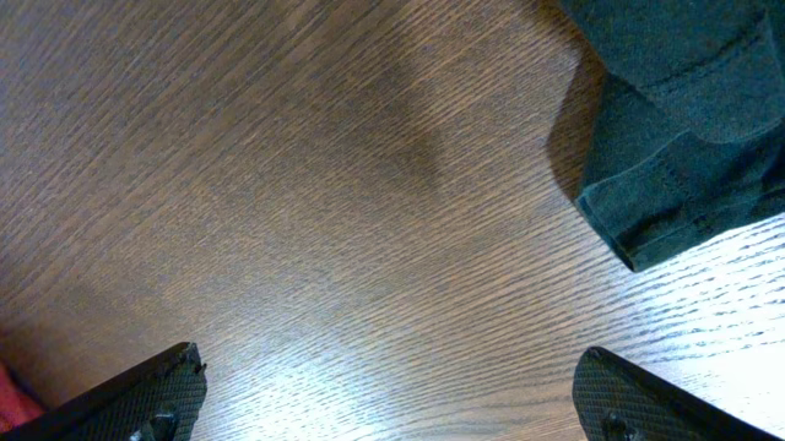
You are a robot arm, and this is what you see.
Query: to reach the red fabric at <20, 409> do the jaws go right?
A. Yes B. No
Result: B
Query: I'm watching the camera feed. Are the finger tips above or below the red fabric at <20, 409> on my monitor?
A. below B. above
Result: B
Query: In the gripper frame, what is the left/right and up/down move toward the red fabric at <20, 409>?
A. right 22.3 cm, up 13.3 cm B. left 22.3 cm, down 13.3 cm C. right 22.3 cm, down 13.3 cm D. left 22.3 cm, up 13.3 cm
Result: B
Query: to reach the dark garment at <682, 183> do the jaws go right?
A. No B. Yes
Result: B
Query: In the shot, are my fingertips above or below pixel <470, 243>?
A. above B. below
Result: B
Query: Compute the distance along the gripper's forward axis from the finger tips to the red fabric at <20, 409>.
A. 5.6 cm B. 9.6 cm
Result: B
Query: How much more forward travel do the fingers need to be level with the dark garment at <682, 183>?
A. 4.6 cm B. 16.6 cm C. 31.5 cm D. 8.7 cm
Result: A
